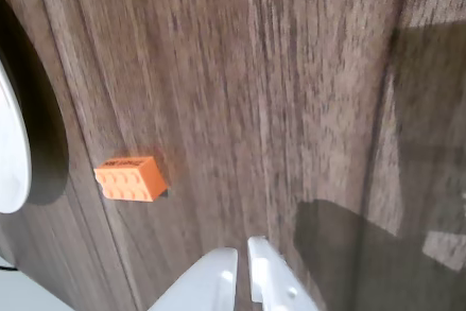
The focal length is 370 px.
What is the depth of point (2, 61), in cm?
20.8
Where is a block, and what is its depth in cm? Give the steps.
Location: (124, 177)
Opposite edges: (131, 157), (131, 200)
Size in pixels = 200 - 157 = 43 px
Actual size ≈ 1.9 cm
Depth = focal length · actual size / size in pixels = 370 · 1.9 / 43 = 16.3 cm
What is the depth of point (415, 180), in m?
0.103
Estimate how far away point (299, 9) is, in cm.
10.3
